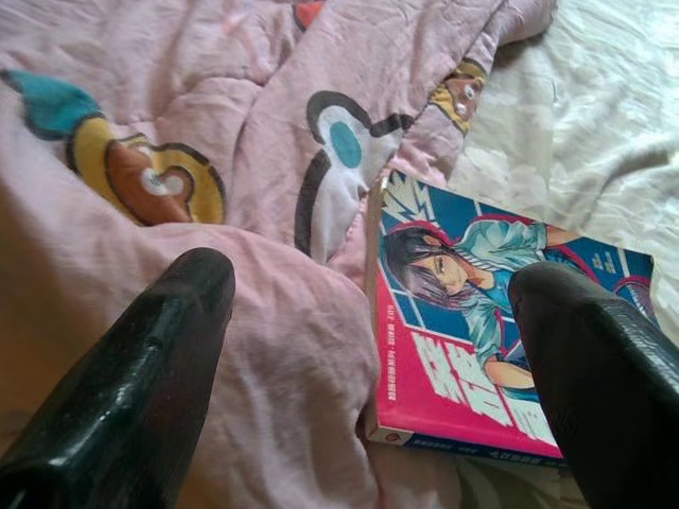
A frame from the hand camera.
What's the camera depth reading for the spot at pixel (89, 42) (centimeters)?
=> about 21.1 centimeters
What's the straight distance from the comic book near (477, 319) over to the spot at pixel (251, 258) (centimeters)?
=> about 13.6 centimeters
What's the depth of the comic book near (477, 319) in this frame (centimeters)?
=> about 23.4 centimeters
Report the depth value at the spot at pixel (572, 171). [centimeters]
=> about 36.5 centimeters
Can you tell how far the spot at pixel (377, 271) is from the camera (centimeters)?
=> about 22.6 centimeters
